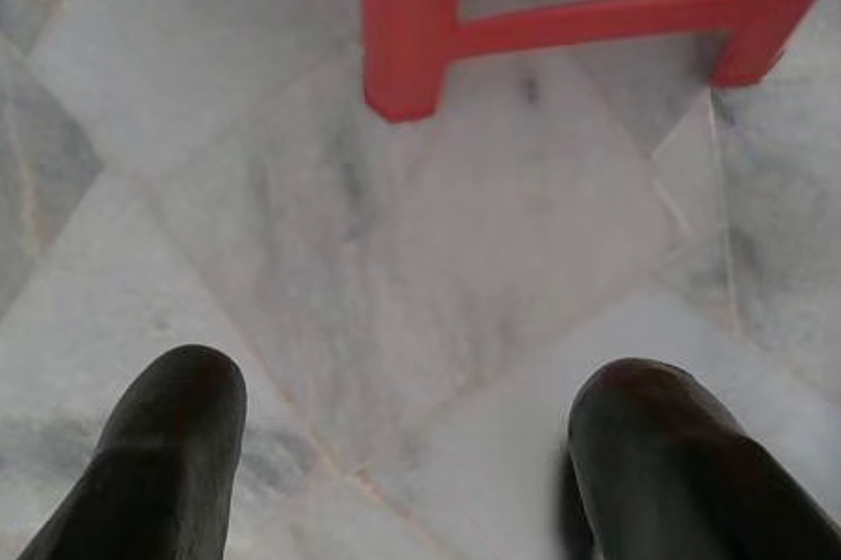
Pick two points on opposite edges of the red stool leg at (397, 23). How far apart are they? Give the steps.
Real size: about 6.3 cm
Endpoints: (363, 23), (456, 23)
Apparent size = 456 - 363 = 93 px
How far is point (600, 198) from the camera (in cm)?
63.9
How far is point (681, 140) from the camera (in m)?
0.631
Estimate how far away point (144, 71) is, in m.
0.690
